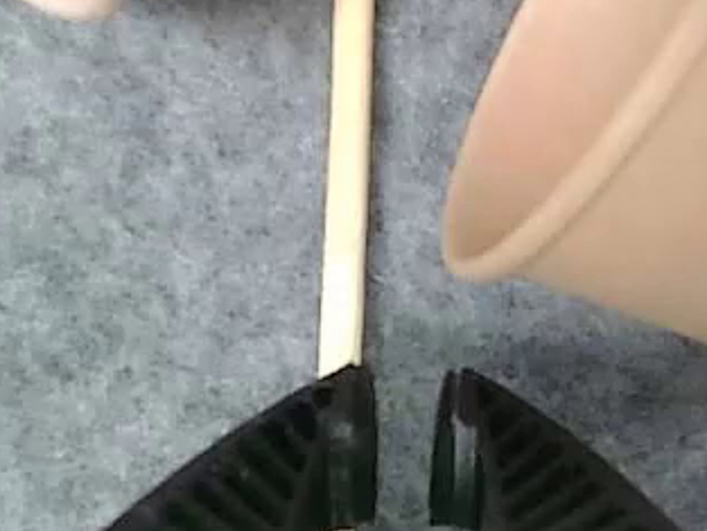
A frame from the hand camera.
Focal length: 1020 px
Prompt: Tell me how far into the scene the surface at [339, 373] sits, measured from the camera.
Response: I'd estimate 12.6 cm.

Prompt: From the camera, how far is the surface at [554, 129]?
Response: Somewhere near 13.3 cm.

Prompt: Which is at less depth: the surface at [339, 432] or the surface at [118, 41]?
Response: Closer: the surface at [339, 432]

